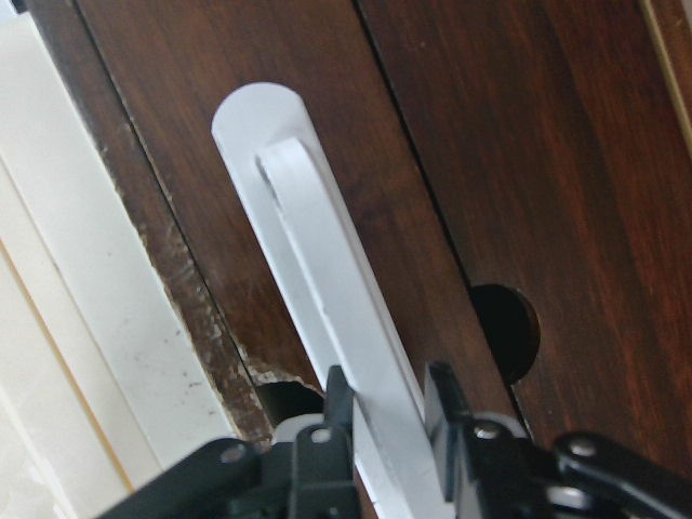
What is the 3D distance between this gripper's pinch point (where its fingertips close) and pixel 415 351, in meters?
0.021

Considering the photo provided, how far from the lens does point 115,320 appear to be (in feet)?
0.540

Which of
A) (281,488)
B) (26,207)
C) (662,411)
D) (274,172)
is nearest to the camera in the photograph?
(281,488)

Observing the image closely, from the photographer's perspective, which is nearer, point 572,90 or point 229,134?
point 229,134

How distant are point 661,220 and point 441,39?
4.11 inches

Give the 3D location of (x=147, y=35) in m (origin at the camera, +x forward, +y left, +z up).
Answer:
(0.155, 0.064, 0.068)

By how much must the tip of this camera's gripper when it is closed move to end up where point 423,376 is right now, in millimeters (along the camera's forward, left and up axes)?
(17, -12, -3)

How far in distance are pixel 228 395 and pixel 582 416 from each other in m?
0.129

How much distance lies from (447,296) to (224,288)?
76 millimetres

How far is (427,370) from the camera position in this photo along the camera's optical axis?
14.2 centimetres

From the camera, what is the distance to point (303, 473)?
0.299 ft

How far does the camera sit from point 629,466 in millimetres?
97

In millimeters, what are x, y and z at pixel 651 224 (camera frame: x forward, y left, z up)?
(186, -109, 12)

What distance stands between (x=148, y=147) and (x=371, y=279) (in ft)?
0.266

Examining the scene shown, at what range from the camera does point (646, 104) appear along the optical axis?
18.2 centimetres

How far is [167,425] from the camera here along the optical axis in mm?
170

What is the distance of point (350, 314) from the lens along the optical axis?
137 mm

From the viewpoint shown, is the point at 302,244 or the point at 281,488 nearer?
the point at 281,488

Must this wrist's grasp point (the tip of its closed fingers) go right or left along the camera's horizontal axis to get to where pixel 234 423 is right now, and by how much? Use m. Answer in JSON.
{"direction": "left", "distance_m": 0.052}

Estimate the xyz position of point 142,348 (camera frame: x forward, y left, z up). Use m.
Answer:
(0.166, 0.070, -0.030)

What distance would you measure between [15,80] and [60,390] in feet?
0.322

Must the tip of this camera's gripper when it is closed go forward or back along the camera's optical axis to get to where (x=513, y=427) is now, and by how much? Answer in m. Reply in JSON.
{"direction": "back", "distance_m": 0.026}

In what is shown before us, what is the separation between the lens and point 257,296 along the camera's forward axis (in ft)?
0.547

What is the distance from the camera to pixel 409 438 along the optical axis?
14.1 centimetres

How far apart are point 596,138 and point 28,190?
0.190 metres

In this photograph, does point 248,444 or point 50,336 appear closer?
point 248,444

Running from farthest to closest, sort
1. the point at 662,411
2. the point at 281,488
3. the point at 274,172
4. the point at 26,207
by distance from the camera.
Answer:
the point at 662,411
the point at 26,207
the point at 274,172
the point at 281,488
